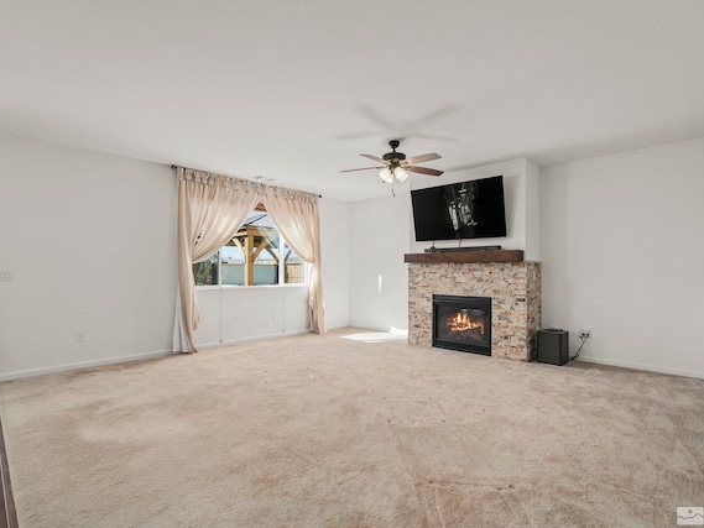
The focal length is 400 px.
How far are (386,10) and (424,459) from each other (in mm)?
2635

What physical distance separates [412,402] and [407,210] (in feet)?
13.8

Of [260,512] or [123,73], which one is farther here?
[123,73]

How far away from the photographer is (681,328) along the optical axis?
171 inches

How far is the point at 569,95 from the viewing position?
3218mm

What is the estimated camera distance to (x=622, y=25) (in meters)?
2.28

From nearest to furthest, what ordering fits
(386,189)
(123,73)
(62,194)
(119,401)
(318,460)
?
(318,460), (123,73), (119,401), (62,194), (386,189)

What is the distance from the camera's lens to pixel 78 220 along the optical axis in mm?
4720

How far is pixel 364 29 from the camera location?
2359 mm

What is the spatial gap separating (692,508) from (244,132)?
439 cm

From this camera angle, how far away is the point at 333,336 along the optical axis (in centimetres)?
681

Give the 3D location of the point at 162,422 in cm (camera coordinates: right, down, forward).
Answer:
(-145, 122, 307)

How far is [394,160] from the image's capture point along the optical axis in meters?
4.25

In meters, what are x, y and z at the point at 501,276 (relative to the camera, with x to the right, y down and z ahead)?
(1.98, 0.16, 5.22)

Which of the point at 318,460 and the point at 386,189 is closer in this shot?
the point at 318,460

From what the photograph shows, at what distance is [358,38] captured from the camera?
8.06ft

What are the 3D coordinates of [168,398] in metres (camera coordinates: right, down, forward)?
(-1.66, 1.22, 3.61)

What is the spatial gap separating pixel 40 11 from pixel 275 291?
16.6 ft

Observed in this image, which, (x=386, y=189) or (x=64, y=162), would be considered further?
(x=386, y=189)

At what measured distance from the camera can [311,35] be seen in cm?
243

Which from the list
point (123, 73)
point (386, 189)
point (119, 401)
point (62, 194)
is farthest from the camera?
point (386, 189)

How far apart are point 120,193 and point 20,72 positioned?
229cm

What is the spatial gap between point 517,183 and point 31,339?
600cm
